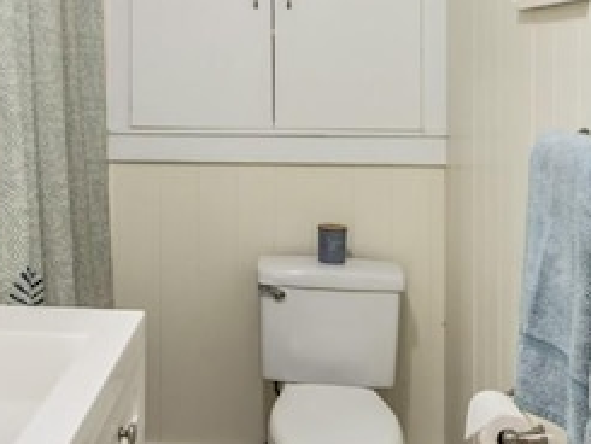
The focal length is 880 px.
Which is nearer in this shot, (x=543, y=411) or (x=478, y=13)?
(x=543, y=411)

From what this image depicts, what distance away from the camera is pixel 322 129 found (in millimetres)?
2839

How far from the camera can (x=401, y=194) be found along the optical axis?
9.44 feet

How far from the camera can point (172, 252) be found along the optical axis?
2.92 meters

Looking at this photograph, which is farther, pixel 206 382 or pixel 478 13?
pixel 206 382

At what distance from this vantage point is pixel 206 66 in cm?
282

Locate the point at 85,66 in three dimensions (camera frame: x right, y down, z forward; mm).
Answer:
(-609, -450, 2481)

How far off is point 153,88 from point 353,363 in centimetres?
108

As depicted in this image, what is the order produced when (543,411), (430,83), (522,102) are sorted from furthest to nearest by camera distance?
1. (430,83)
2. (522,102)
3. (543,411)

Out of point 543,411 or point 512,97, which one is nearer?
point 543,411

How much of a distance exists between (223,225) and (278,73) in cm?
53

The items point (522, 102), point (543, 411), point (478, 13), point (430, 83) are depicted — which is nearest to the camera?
point (543, 411)

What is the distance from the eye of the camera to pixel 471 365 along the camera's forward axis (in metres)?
2.47

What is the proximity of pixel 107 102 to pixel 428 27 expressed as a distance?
1051 mm

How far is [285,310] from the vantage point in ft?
8.76

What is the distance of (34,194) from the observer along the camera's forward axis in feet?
6.75

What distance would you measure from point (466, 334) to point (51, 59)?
1367 mm

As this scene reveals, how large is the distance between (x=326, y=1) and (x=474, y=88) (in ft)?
2.07

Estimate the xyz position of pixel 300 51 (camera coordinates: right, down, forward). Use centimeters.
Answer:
(1, -54, 281)

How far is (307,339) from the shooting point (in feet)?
8.76

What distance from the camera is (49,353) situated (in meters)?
1.49

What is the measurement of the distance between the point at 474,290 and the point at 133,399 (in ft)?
3.81

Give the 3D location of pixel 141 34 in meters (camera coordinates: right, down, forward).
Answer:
(-0.51, -0.61, 2.82)
